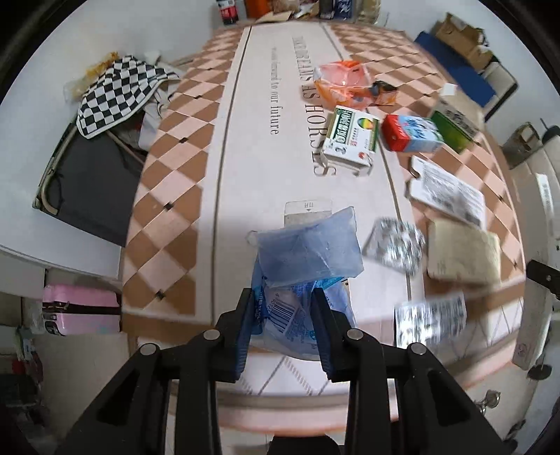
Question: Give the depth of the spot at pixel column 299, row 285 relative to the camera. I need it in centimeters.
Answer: I'd estimate 12.4 cm.

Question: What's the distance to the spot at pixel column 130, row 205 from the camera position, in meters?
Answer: 0.833 m, roughly.

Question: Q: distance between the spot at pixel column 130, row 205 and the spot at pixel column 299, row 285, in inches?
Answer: Straight line: 40.8 in.

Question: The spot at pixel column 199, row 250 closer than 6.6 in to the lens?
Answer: Nope.

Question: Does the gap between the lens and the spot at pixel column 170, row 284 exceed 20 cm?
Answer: Yep.

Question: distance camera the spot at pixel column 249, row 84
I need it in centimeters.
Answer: 32.6 cm.

